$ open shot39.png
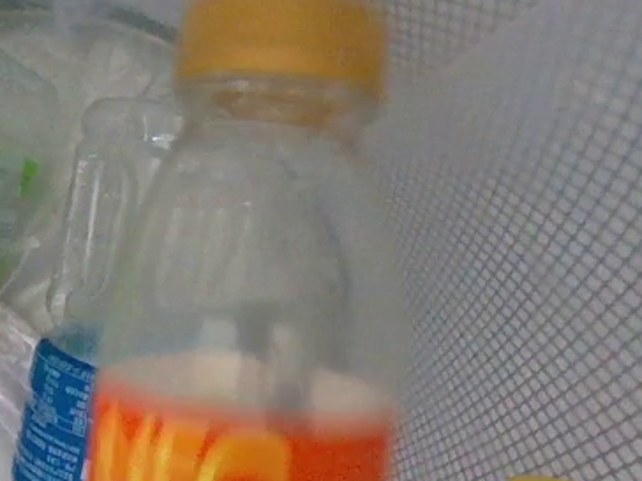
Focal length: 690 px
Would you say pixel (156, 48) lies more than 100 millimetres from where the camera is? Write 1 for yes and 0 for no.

1

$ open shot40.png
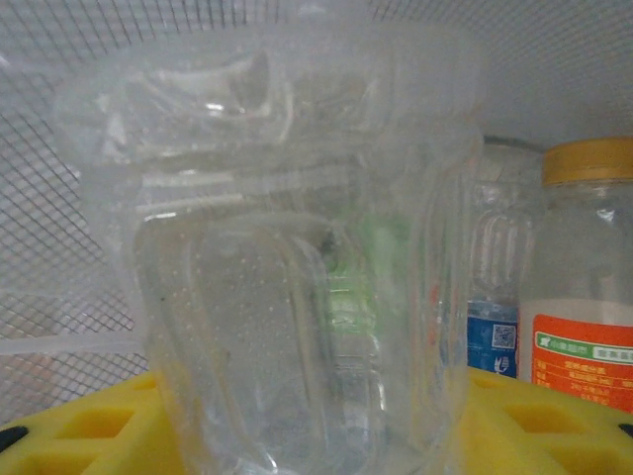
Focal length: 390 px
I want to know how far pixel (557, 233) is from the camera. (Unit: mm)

roughly 175 millimetres

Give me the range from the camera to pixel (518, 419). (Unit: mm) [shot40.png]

roughly 69 millimetres

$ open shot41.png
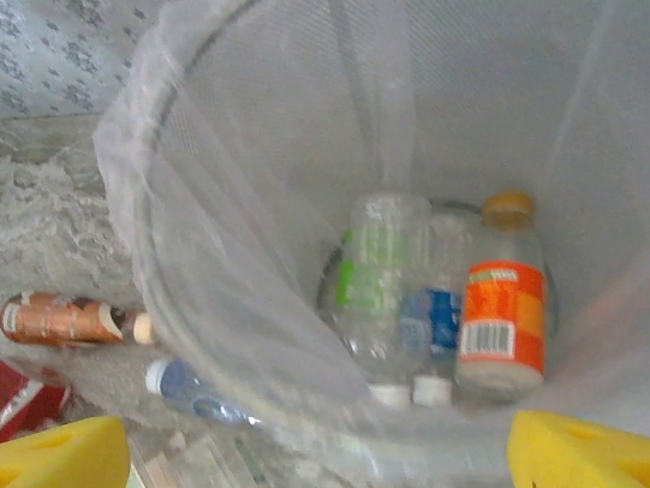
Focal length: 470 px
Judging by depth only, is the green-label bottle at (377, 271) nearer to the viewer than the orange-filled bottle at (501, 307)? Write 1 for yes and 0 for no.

0

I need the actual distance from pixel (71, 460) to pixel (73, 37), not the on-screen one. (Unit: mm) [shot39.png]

roughly 133 millimetres

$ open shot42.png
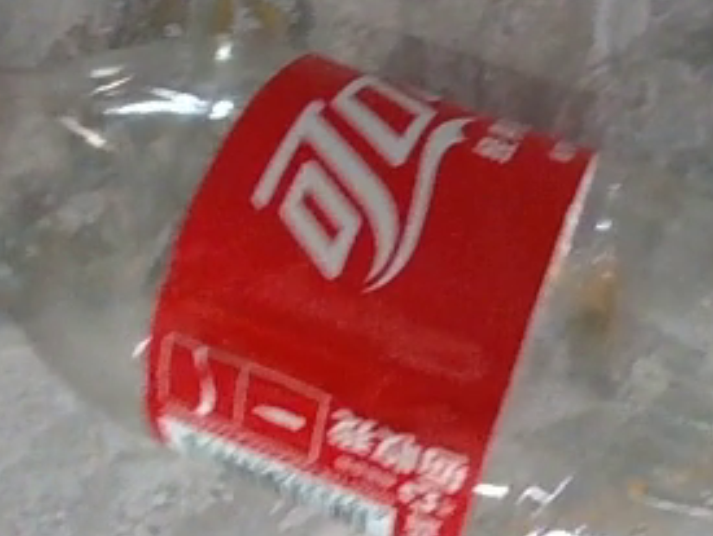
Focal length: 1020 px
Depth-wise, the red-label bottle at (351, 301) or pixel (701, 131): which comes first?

the red-label bottle at (351, 301)

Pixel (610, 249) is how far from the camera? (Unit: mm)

roughly 174 millimetres

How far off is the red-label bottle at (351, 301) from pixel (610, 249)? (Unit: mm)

roughly 67 millimetres

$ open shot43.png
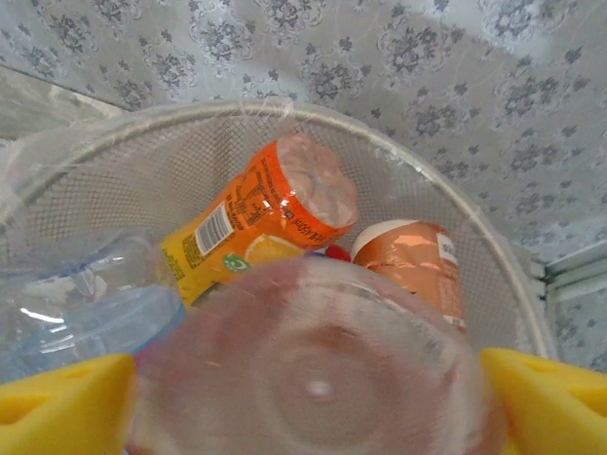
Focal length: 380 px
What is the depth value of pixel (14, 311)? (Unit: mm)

roughly 138 millimetres

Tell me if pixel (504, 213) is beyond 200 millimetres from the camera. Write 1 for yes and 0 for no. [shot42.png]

0

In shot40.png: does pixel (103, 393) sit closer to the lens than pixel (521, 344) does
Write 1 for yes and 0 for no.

1

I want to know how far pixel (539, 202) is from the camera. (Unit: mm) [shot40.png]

roughly 215 millimetres

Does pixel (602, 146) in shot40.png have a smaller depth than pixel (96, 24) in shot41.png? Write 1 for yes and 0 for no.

1

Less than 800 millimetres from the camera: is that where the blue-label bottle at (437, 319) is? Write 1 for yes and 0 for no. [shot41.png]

1

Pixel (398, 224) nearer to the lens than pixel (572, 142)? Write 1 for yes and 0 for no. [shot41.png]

0

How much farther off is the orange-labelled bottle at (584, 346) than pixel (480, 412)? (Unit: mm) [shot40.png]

roughly 79 millimetres

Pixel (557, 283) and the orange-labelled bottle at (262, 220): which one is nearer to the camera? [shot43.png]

the orange-labelled bottle at (262, 220)

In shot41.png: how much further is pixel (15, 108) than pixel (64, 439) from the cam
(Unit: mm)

roughly 606 millimetres

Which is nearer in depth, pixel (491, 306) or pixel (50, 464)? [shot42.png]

pixel (491, 306)

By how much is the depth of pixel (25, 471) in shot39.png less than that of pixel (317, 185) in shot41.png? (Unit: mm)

208 millimetres

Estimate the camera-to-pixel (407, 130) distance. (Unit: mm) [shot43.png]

roughly 418 millimetres

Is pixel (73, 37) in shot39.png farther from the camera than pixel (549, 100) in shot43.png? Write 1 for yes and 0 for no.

0

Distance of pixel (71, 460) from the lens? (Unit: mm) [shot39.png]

roughly 178 millimetres

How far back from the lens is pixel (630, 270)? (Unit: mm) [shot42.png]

roughly 174 millimetres

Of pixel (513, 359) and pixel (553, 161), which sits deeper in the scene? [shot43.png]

pixel (553, 161)

